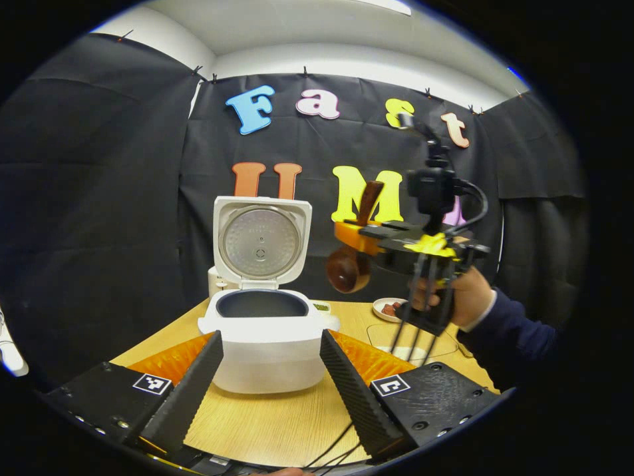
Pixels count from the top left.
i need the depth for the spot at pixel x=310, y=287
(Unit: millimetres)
874 millimeters
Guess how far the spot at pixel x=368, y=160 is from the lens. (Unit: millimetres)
886 millimeters
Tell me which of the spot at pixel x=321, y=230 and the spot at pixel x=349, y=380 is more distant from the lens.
the spot at pixel x=321, y=230
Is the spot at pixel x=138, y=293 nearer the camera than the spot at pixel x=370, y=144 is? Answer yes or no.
yes
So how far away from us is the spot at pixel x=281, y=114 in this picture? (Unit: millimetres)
843 millimeters
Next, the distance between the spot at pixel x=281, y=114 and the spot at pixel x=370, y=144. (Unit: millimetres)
446 millimeters
